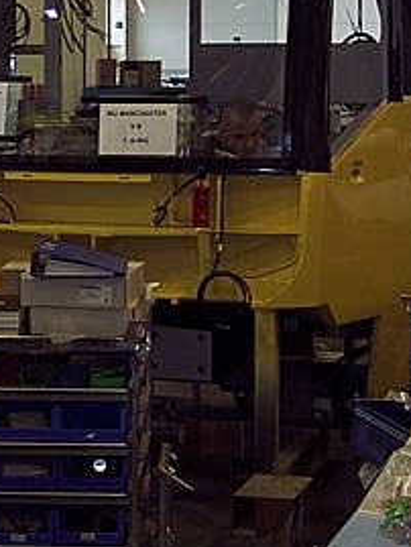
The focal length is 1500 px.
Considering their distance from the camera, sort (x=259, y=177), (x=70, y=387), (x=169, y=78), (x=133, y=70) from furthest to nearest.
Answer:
1. (x=169, y=78)
2. (x=133, y=70)
3. (x=259, y=177)
4. (x=70, y=387)

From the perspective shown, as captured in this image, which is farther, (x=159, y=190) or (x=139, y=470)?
(x=159, y=190)

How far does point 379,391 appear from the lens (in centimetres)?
610

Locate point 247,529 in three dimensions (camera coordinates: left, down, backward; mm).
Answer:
(-149, 917, -5429)

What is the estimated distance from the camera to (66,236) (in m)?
5.46

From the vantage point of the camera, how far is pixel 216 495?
6.16 m

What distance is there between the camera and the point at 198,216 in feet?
17.5

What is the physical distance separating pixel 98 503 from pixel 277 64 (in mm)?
2570

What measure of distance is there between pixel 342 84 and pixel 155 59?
86 centimetres

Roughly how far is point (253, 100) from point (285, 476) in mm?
1479

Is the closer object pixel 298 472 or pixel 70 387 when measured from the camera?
pixel 70 387

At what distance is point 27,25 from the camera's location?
6134 millimetres

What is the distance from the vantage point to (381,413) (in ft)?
12.5

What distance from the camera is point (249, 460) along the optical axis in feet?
20.0

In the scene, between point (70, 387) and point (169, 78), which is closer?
point (70, 387)

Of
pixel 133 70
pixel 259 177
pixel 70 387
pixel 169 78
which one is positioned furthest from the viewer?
pixel 169 78

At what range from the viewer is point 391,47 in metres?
5.84

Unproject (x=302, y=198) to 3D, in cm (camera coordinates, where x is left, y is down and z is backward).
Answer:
(-34, -26, -522)

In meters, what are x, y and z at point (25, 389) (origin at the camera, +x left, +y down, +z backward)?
(0.50, 0.32, -4.20)

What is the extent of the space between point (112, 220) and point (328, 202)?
31.2 inches

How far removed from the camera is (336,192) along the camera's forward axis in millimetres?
5348

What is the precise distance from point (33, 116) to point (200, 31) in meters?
1.16

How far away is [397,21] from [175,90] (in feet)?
3.26
